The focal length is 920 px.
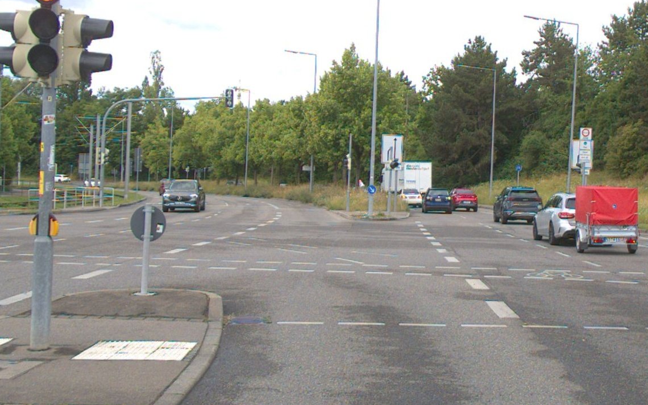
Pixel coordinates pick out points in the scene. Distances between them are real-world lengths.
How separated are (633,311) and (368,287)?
4.03 meters

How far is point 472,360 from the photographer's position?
26.4ft

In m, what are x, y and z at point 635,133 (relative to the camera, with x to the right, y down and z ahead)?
(23.98, -5.04, 68.82)

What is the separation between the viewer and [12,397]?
665cm

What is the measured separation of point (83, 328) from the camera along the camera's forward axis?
9.47m

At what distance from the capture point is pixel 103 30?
816 centimetres

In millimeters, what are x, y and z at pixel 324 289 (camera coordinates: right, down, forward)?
(19, 1186, 13226)

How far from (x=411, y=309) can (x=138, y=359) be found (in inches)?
168

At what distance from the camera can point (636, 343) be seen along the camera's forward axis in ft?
29.1

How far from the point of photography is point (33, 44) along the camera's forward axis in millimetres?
8163

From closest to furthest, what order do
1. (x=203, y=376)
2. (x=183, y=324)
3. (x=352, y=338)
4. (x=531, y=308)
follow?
(x=203, y=376) → (x=352, y=338) → (x=183, y=324) → (x=531, y=308)

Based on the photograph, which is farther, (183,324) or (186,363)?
(183,324)

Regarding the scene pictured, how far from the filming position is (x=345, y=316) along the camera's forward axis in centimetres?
1062

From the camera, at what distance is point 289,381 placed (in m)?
7.34

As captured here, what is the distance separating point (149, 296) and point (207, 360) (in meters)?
3.48

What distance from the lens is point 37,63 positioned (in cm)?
791

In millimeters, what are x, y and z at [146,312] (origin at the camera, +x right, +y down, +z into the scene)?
(-1979, 1171, 10584)

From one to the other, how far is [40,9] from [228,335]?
11.2 feet

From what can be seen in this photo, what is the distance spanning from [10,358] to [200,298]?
3424 mm

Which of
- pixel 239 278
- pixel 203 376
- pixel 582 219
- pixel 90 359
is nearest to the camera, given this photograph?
pixel 203 376

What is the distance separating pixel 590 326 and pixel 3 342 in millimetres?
5965

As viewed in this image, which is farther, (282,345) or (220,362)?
(282,345)
